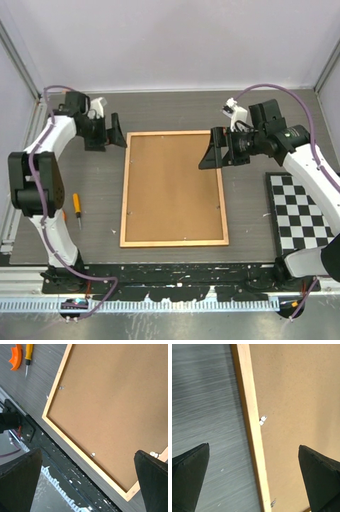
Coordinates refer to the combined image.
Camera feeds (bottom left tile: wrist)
the board at 143,399 camera depth - 32 cm
end effector lateral offset to the board at 143,399 - right 11 cm
